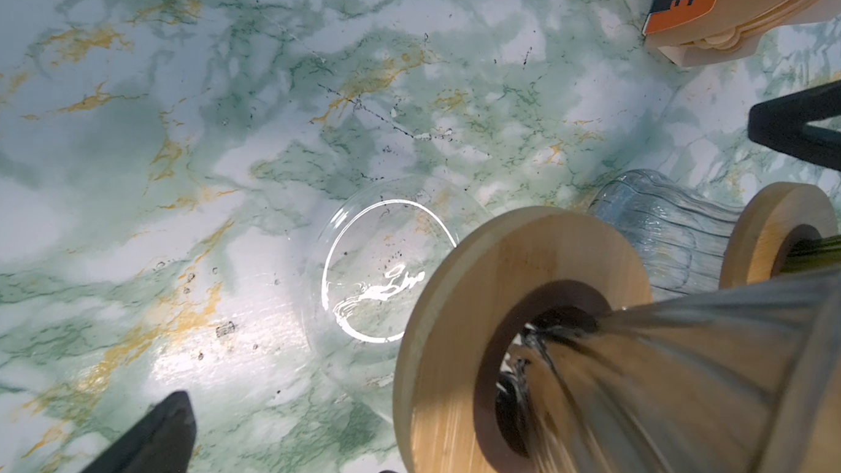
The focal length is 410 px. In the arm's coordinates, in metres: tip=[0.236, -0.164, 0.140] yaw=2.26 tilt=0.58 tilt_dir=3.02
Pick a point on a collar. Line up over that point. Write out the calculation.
Collar: pixel (453, 376)
Going straight down, the gripper lands at: (277, 262)
Gap right in the picture ≈ 0.025 m
Gap up in the picture ≈ -0.003 m
Picture right, in the arm's axes = (cos(yaw), sin(yaw)) = (cos(2.26), sin(2.26)) = (-0.636, 0.772)
Picture up, in the arm's axes = (-sin(yaw), cos(yaw)) = (-0.772, -0.636)
Move = gap right × picture right + gap up × picture up = 0.025 × (-0.636, 0.772) + (-0.003) × (-0.772, -0.636) = (-0.014, 0.021) m
Goal = tip + move = (0.236, -0.164) + (-0.014, 0.021) = (0.222, -0.143) m
Length of the move = √((-0.014)² + 0.021²) = 0.025 m
Lined up before the move (within 0.02 m)? 0.025 ≥ 0.02, so no
